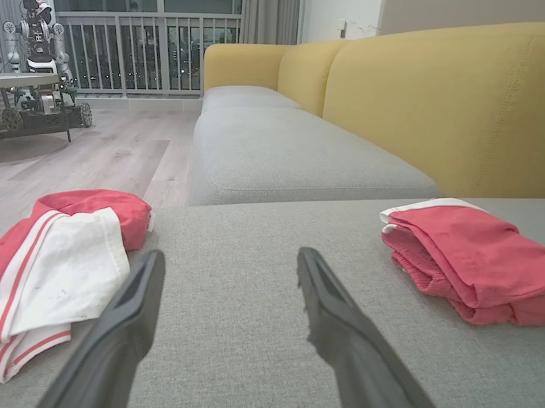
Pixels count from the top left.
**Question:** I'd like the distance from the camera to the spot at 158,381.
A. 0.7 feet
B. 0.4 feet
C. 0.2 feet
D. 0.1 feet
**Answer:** A.

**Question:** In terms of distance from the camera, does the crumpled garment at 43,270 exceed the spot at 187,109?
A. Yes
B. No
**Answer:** B.

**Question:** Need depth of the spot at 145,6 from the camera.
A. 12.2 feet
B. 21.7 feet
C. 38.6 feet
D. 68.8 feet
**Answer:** A.

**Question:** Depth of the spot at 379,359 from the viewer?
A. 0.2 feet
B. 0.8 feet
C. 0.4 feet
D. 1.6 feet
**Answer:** A.

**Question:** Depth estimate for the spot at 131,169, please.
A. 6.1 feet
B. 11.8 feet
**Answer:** A.

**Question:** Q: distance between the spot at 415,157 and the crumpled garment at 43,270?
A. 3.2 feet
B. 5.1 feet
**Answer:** A.

